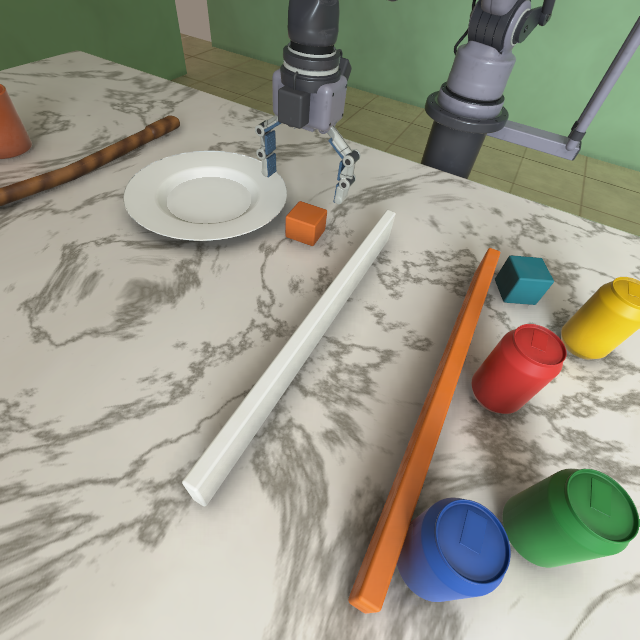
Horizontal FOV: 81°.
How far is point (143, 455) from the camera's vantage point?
363 mm

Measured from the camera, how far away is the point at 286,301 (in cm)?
50.6

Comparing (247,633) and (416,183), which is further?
(416,183)

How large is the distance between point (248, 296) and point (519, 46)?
3.078m

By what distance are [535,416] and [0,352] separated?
61.3cm

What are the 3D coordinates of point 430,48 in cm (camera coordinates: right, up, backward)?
(82.0, 201.5, -276.3)

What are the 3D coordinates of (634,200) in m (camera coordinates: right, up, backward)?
(2.023, 0.769, -2.394)

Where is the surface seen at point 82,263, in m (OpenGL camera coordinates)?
(-0.330, 0.079, -0.518)

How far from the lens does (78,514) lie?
0.327 metres

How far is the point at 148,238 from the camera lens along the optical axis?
0.562 metres

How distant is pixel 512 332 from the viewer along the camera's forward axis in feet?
1.230

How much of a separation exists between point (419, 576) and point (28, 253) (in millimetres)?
610

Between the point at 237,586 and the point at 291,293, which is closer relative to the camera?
the point at 237,586

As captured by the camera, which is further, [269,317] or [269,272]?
[269,272]

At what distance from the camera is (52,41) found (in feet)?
7.085

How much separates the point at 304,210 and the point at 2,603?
530 millimetres

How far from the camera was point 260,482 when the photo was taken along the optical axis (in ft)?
1.171

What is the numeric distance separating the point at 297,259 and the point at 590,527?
17.44 inches

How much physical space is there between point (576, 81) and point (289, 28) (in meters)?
3.041

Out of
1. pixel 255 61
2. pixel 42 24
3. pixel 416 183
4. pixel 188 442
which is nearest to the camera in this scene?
pixel 188 442

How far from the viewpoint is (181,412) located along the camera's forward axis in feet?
1.293

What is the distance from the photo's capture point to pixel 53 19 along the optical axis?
83.46 inches

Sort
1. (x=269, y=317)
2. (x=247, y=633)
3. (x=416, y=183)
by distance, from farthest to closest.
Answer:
1. (x=416, y=183)
2. (x=269, y=317)
3. (x=247, y=633)
